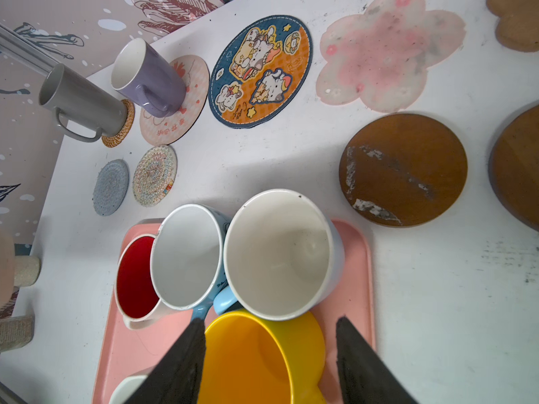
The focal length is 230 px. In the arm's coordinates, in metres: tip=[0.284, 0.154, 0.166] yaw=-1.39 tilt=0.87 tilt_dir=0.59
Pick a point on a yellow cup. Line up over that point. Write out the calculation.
Yellow cup: pixel (265, 358)
Spot straight below the gripper: (305, 313)
Error right in the picture ≈ -0.075 m
Error up in the picture ≈ -0.054 m
Picture right, in the arm's axes = (cos(yaw), sin(yaw)) = (cos(-1.39), sin(-1.39)) = (0.180, -0.984)
Picture up, in the arm's axes = (-sin(yaw), cos(yaw)) = (0.984, 0.180)
Move = error right · picture right + error up · picture up = -0.075 · (0.180, -0.984) + (-0.054) · (0.984, 0.180) = (-0.067, 0.064) m
New position = tip + move = (0.284, 0.154) + (-0.067, 0.064) = (0.217, 0.218) m
Distance to move = √((-0.067)² + 0.064²) = 0.093 m
Lined up before the move (within 0.02 m)? 0.093 ≥ 0.02, so no
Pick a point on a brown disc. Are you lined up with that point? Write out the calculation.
Brown disc: pixel (402, 169)
Spot straight below the gripper: (305, 313)
Error right in the picture ≈ 0.075 m
Error up in the picture ≈ 0.114 m
Picture right, in the arm's axes = (cos(yaw), sin(yaw)) = (cos(-1.39), sin(-1.39)) = (0.180, -0.984)
Picture up, in the arm's axes = (-sin(yaw), cos(yaw)) = (0.984, 0.180)
Move = error right · picture right + error up · picture up = 0.075 · (0.180, -0.984) + 0.114 · (0.984, 0.180) = (0.126, -0.053) m
New position = tip + move = (0.284, 0.154) + (0.126, -0.053) = (0.410, 0.101) m
Distance to move = √(0.126² + (-0.053)²) = 0.137 m
Lined up (within 0.02 m)? 0.137 ≥ 0.02, so no
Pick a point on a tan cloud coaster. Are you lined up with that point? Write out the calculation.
Tan cloud coaster: pixel (534, 24)
Spot straight below the gripper: (305, 313)
Error right in the picture ≈ 0.198 m
Error up in the picture ≈ 0.225 m
Picture right, in the arm's axes = (cos(yaw), sin(yaw)) = (cos(-1.39), sin(-1.39)) = (0.180, -0.984)
Picture up, in the arm's axes = (-sin(yaw), cos(yaw)) = (0.984, 0.180)
Move = error right · picture right + error up · picture up = 0.198 · (0.180, -0.984) + 0.225 · (0.984, 0.180) = (0.257, -0.154) m
New position = tip + move = (0.284, 0.154) + (0.257, -0.154) = (0.541, 0.000) m
Distance to move = √(0.257² + (-0.154)²) = 0.300 m
Lined up (within 0.02 m)? 0.300 ≥ 0.02, so no
